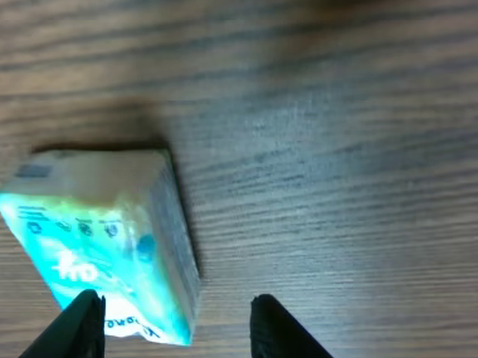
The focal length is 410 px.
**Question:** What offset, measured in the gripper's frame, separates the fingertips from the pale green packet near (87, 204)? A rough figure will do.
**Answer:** The move that takes the tool tip to the pale green packet, in its own frame, is 28 millimeters to the left, 15 millimeters up and 25 millimeters forward.

